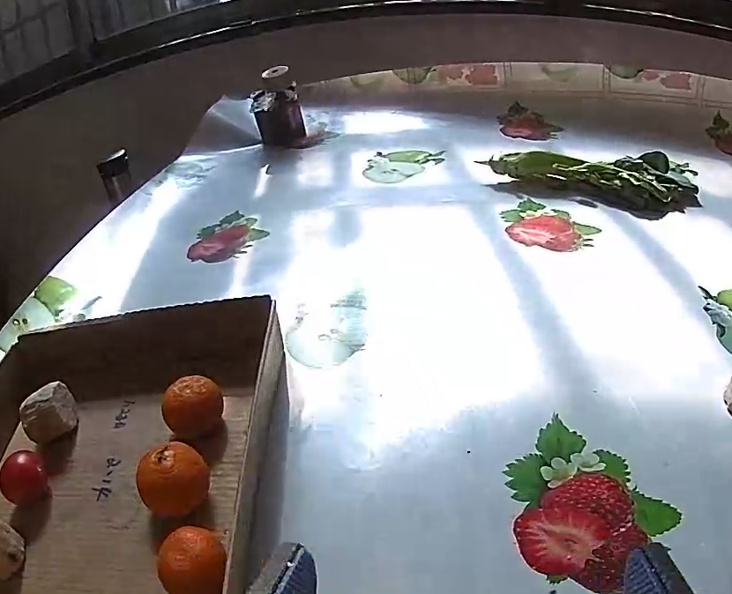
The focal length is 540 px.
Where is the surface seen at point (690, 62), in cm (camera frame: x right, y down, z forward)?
(73.2, -61.6, 105.9)

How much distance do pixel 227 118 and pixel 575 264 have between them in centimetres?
51.0

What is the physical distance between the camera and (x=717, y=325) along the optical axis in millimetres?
287

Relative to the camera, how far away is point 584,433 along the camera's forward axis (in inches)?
9.37

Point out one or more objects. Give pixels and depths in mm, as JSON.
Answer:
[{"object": "cardboard tray", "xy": [265, 376], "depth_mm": 265}, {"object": "table", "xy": [474, 305], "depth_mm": 332}, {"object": "small jar", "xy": [278, 111], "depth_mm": 631}, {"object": "red tomato", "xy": [22, 477], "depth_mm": 238}]

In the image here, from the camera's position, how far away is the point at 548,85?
61.8 centimetres

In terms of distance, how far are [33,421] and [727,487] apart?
1.208ft

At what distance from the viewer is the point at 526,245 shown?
385 millimetres

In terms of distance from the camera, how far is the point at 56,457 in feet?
0.896

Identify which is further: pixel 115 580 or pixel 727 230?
pixel 727 230

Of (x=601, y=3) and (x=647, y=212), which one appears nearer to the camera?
(x=647, y=212)

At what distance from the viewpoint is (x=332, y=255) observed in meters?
0.405

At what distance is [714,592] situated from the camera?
0.519 feet

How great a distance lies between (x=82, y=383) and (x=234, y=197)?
26.7 centimetres

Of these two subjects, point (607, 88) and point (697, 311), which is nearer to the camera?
point (697, 311)

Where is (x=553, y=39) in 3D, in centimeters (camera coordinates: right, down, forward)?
(39.6, -62.2, 111.5)

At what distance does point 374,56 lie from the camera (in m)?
1.218

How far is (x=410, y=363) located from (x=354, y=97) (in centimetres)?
49.9
